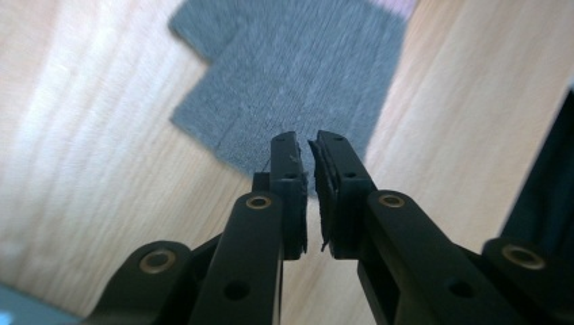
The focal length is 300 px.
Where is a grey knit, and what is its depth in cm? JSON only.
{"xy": [298, 77], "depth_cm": 14.2}
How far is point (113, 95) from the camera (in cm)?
13.3
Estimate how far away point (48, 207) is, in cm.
12.9
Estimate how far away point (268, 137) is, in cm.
14.0
